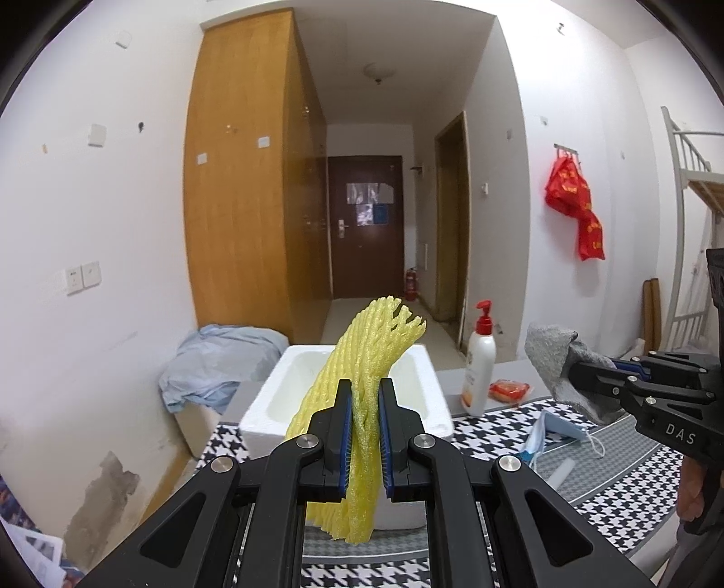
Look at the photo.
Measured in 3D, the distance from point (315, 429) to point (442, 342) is 8.4 feet.
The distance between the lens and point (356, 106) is 8.8 feet.
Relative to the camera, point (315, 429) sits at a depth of 0.3 feet.
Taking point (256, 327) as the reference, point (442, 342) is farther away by 3.5 feet.
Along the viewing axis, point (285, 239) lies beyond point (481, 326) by 3.1 feet.
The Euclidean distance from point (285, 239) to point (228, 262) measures 1.1 feet.
